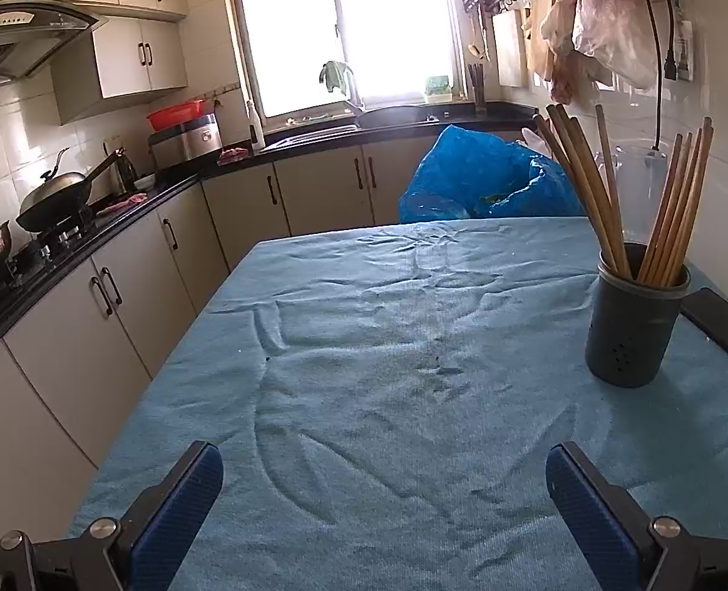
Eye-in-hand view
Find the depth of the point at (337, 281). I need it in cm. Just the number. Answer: 50.5
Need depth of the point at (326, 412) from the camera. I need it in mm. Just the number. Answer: 305
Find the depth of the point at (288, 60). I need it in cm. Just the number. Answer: 185.0
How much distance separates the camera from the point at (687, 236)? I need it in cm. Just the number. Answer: 22.8
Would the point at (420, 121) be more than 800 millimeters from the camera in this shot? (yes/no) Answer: yes
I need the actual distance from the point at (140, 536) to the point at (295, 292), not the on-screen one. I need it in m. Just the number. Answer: 0.439
